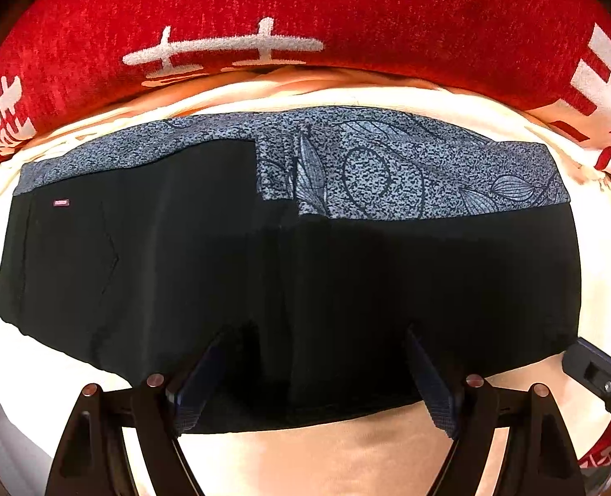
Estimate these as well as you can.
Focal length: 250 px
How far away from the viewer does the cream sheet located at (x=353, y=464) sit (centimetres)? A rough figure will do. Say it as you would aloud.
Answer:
Eleven centimetres
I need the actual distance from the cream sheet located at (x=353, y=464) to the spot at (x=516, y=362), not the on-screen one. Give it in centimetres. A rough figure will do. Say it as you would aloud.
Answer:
Twelve centimetres
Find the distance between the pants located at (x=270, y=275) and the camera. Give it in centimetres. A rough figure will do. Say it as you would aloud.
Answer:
Twelve centimetres
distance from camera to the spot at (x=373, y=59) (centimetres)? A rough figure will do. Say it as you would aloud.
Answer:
Fourteen centimetres
